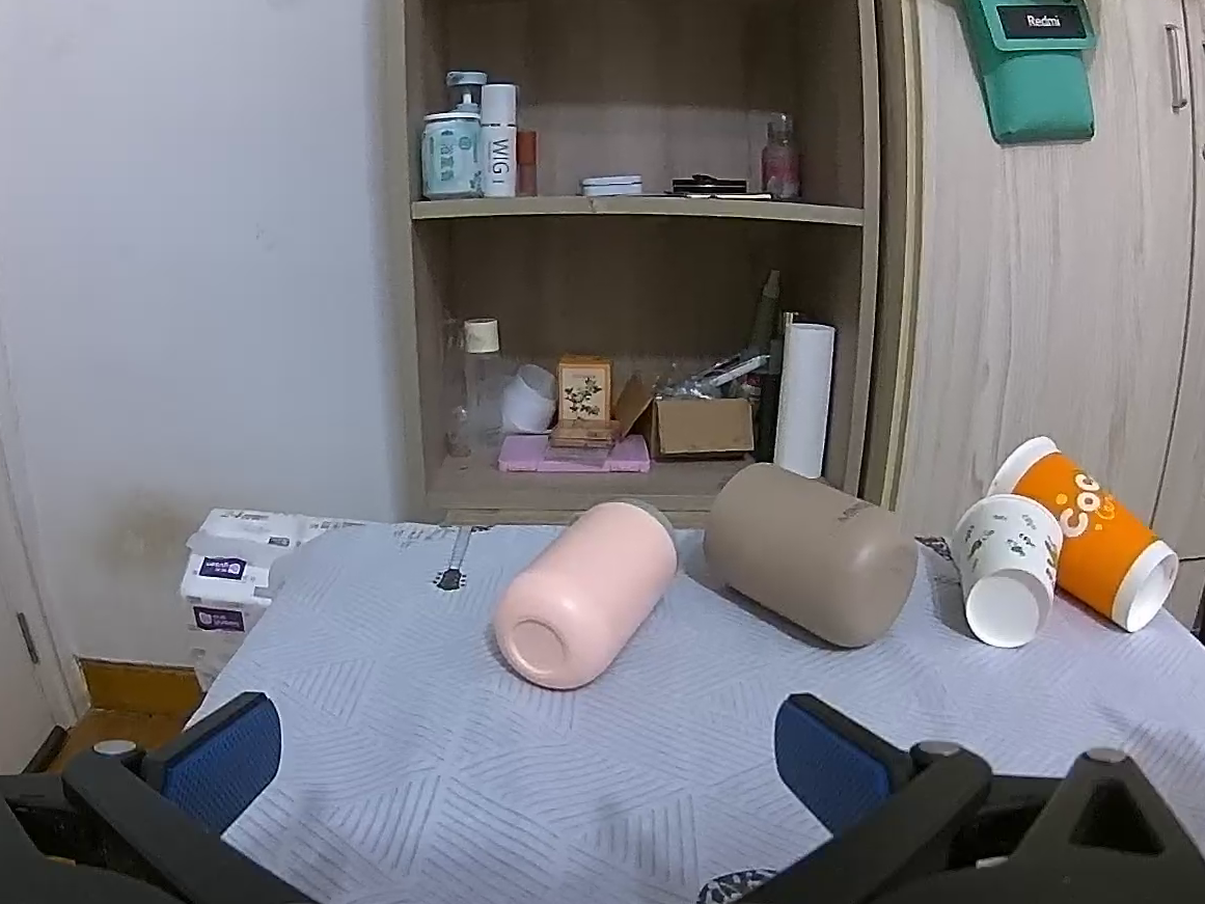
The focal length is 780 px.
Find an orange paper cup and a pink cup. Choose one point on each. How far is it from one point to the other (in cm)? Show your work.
Orange paper cup: pixel (1093, 533), depth: about 39.1 cm
Pink cup: pixel (583, 594), depth: about 35.2 cm
Difference across the image: about 33.4 cm
Depth difference = 39.1 - 35.2 = 3.9 cm
Distance = sqrt(difference across the image^2 + depth difference^2) = sqrt(33.4^2 + 3.9^2) = 33.6 cm
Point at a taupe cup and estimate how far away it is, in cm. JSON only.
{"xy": [809, 555], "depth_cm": 37.8}
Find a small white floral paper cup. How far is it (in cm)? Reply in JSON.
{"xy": [1006, 566], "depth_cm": 36.4}
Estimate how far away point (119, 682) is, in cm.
142.7
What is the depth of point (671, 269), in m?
1.004
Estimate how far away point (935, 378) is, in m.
0.688
